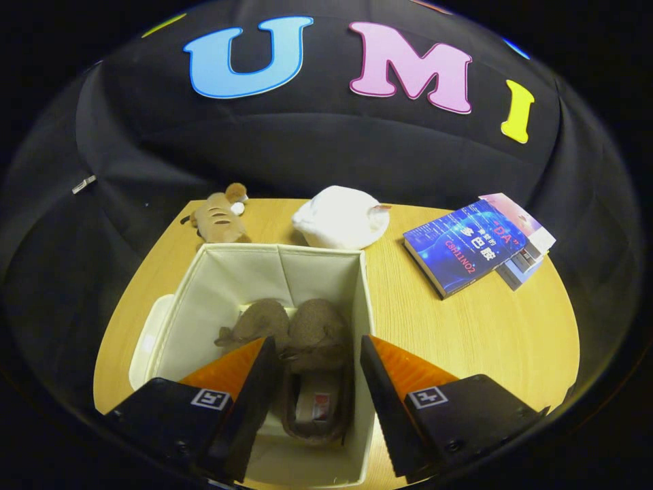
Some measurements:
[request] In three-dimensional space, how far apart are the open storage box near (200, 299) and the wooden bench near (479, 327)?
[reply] The distance is about 45.5 centimeters.
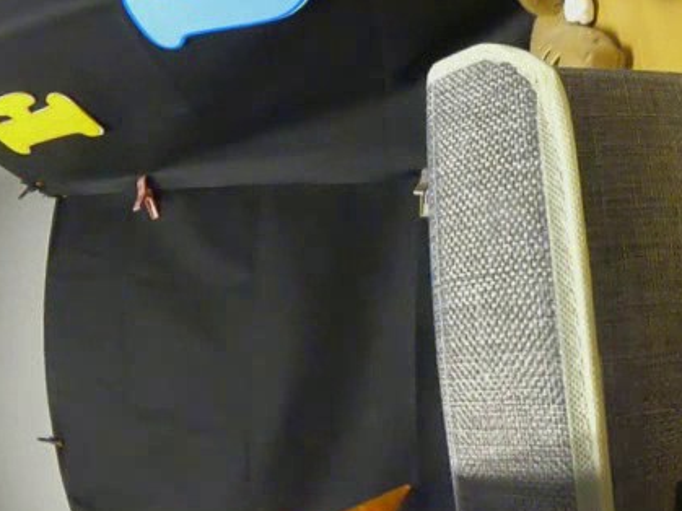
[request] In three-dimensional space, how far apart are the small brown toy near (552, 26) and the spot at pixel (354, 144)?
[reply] The distance is about 64.5 centimeters.
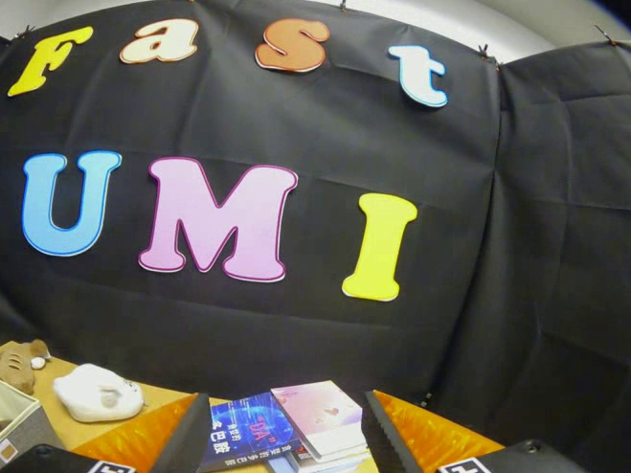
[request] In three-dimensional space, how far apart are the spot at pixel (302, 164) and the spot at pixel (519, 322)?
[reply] The distance is about 76.0 centimeters.
